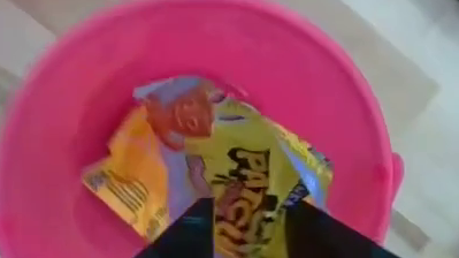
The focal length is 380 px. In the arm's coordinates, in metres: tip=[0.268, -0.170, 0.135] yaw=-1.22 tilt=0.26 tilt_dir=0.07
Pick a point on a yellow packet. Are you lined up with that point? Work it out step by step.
Yellow packet: pixel (230, 198)
Going straight down, the gripper lands at: (259, 218)
Gap right in the image ~ -0.009 m
Gap up in the image ~ 0.005 m
Image right, in the arm's axes = (cos(yaw), sin(yaw)) = (cos(-1.22), sin(-1.22)) = (0.344, -0.939)
Image up, in the arm's axes = (-sin(yaw), cos(yaw)) = (0.939, 0.344)
Move = gap right * image right + gap up * image up = -0.009 * (0.344, -0.939) + 0.005 * (0.939, 0.344) = (0.002, 0.010) m
Goal = tip + move = (0.268, -0.170) + (0.002, 0.010) = (0.270, -0.160) m
Length of the move = sqrt(0.002**2 + 0.010**2) = 0.010 m
Lined up (within 0.02 m)? 0.010 < 0.02, so yes
